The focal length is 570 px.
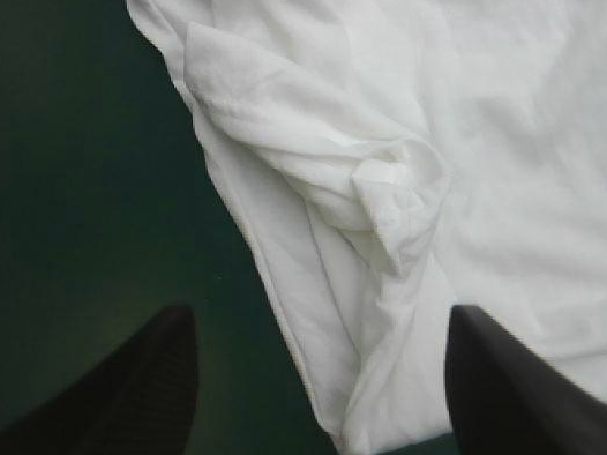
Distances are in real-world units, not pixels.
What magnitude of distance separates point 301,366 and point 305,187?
9.1 centimetres

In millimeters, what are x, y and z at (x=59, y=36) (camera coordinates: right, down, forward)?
(-128, -101, 301)

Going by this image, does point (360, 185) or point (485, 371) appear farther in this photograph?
point (360, 185)

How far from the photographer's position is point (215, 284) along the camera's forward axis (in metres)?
0.298

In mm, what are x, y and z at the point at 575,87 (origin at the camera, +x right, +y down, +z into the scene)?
(133, -69, 274)

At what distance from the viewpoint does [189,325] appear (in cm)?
11.3

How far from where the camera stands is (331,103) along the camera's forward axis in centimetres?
26.9

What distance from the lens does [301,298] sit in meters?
0.292

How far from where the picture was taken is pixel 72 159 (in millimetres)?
302

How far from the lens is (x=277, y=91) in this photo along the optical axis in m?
0.264

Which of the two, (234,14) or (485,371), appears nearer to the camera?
(485,371)

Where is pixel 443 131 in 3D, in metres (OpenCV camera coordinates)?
(0.070, -0.048, 0.282)

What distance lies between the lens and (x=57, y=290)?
0.306 meters

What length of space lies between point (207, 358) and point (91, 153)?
123mm

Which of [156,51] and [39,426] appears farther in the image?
[156,51]

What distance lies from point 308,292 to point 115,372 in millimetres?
204

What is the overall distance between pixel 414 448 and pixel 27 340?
0.206 m

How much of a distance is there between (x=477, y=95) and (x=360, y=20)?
0.229ft

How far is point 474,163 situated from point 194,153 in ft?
0.468

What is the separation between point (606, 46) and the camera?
0.892 ft

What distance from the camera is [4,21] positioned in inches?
11.96
